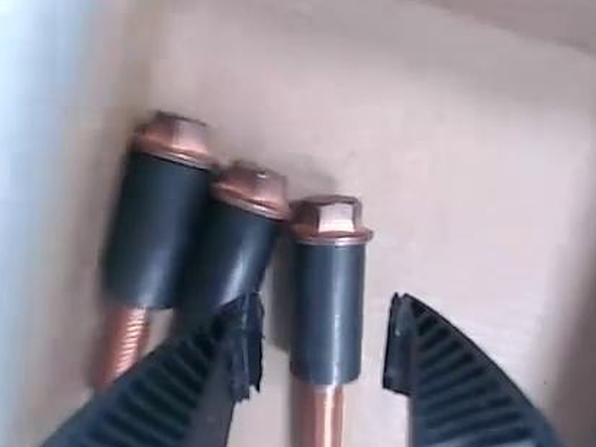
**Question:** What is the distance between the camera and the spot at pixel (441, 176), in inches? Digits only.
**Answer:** 7.0

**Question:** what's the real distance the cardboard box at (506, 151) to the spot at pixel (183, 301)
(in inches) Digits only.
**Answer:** 3.8

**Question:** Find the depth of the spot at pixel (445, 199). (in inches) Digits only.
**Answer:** 7.0

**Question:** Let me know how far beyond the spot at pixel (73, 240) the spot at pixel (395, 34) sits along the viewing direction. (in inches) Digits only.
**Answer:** 1.4

